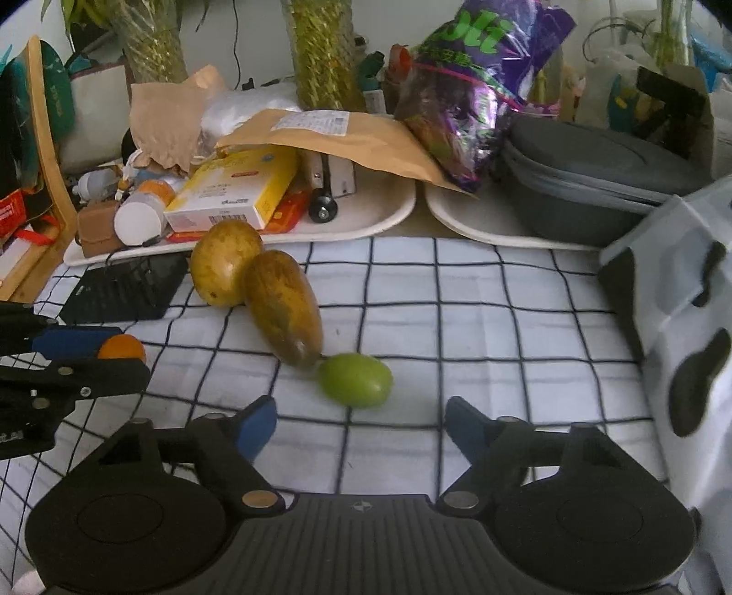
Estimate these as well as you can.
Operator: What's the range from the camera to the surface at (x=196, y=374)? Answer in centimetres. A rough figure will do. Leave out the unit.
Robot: 20
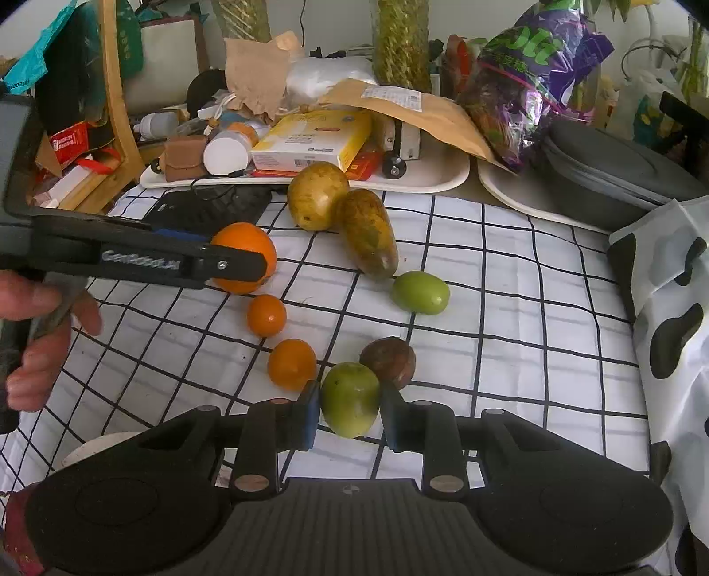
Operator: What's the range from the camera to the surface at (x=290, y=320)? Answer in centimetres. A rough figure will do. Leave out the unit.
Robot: 23
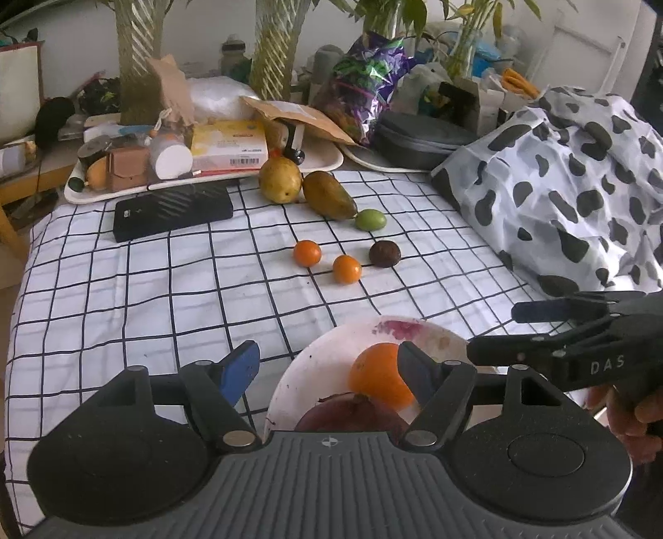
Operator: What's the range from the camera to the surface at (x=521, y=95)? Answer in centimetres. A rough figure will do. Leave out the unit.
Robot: 59
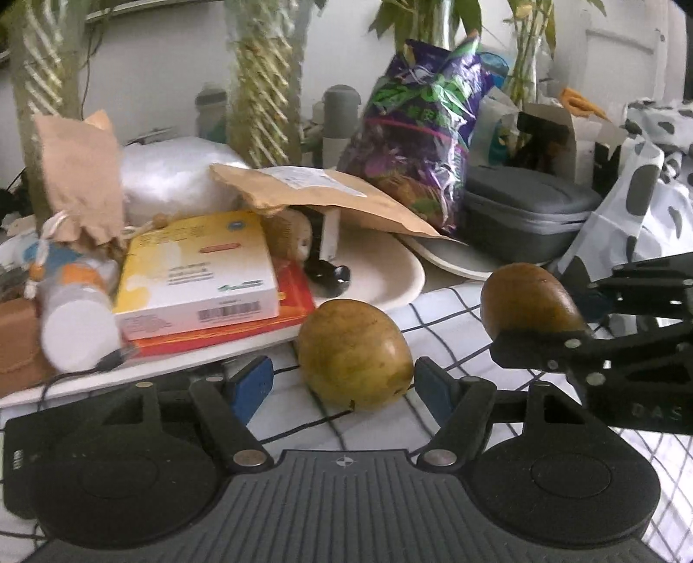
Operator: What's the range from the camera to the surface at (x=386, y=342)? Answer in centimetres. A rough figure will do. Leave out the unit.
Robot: 14
